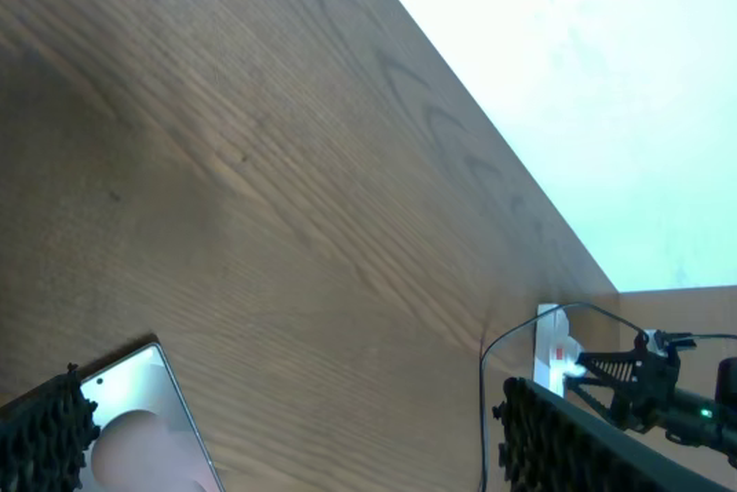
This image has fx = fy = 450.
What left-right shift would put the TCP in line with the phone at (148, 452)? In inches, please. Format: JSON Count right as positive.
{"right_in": -3.7}
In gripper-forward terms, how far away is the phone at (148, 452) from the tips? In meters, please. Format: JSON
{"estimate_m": 0.112}
